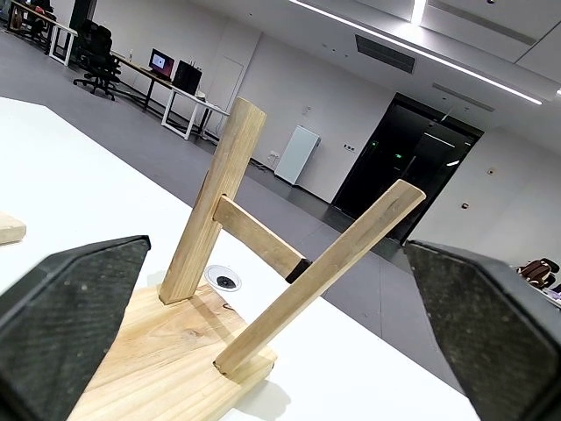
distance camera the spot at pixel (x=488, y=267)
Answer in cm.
6.0
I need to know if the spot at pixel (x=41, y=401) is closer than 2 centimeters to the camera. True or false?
False
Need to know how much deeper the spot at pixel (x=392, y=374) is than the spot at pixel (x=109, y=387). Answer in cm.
20.0
